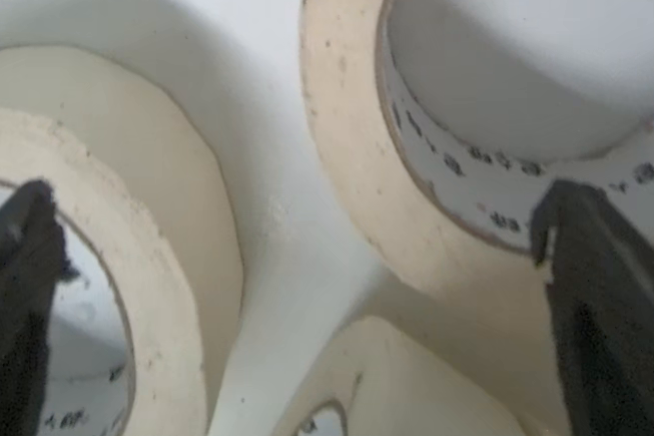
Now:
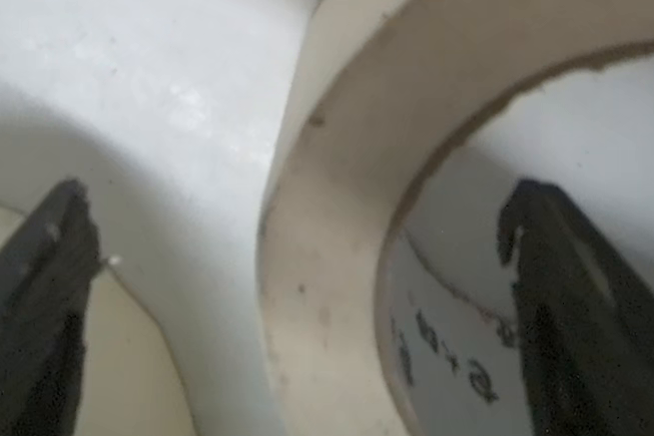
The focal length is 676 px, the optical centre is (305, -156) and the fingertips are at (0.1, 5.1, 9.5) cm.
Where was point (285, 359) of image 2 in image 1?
[316, 97]
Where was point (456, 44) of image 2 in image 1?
out of view
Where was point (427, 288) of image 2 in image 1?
[417, 106]
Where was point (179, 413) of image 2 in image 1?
[227, 226]
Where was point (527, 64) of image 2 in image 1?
out of view
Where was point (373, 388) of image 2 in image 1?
[374, 117]
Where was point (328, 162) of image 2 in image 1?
out of view
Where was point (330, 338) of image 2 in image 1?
[345, 80]
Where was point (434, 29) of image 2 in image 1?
out of view
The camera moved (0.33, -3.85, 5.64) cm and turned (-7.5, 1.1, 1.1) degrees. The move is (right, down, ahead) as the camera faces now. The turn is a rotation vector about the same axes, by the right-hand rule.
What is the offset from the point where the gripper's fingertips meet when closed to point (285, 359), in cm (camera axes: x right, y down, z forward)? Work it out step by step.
Same point in image 1: (316, 97)
Lens distortion: small
With the camera's turn undone = (316, 97) rotated by (7.5, -1.1, -1.1) degrees = (307, 0)
Parallax in y = 0 - 359 = -359 px
Pixels from centre = 0 - (-156) = 156 px
Depth = (focal length * move down - pixels from centre * move ahead) / parallax = (676 * (-3.85) - 156 * 5.64) / (-359) = (-2602.6 - 879.84) / (-359) = -3482.44 / (-359) = 9.7 cm
Right of the camera ~ -0.3 cm
Down from the camera ~ 6.9 cm
From the fingertips = (right, down, depth) - fingertips = (-0.3, 6.9, 9.7) - (0.1, 5.1, 9.5) = (-0.4, 1.8, 0.2) cm
Would the fingertips close on that exact spot? maybe
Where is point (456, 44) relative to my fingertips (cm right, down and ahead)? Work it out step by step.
Same point in image 1: out of view, so can't triangulate
Depth ~ 8.9 cm
Right of the camera = (x - centre x) * depth / focal length = (456 - 305) * 8.9 / 676 = 2.0 cm
Down from the camera = (y - centre y) * depth / focal length = (44 - (-156)) * 8.9 / 676 = 2.6 cm
From the fingertips = (right, down, depth) - fingertips = (2.0, 2.6, 8.9) - (0.1, 5.1, 9.5) = (1.9, -2.5, -0.6) cm
Would the fingertips close on that exact spot? no
